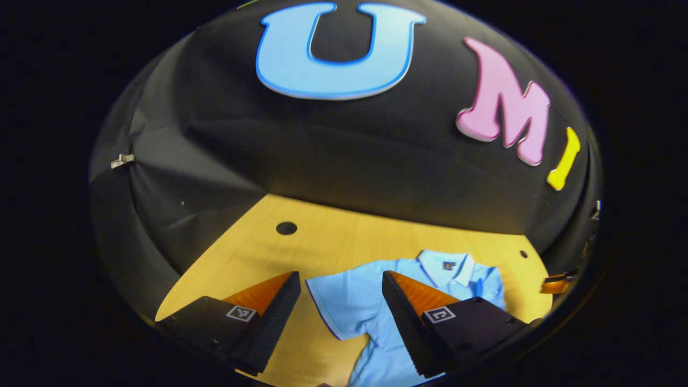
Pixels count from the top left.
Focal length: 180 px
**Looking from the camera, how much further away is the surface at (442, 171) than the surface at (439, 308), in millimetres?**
About 264 millimeters.

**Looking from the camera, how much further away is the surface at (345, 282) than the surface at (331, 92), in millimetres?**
About 47 millimeters.

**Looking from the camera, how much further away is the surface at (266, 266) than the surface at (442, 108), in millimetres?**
About 61 millimeters.

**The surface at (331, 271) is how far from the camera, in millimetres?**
312 millimeters, roughly.

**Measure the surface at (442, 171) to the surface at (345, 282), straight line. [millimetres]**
roughly 318 millimeters

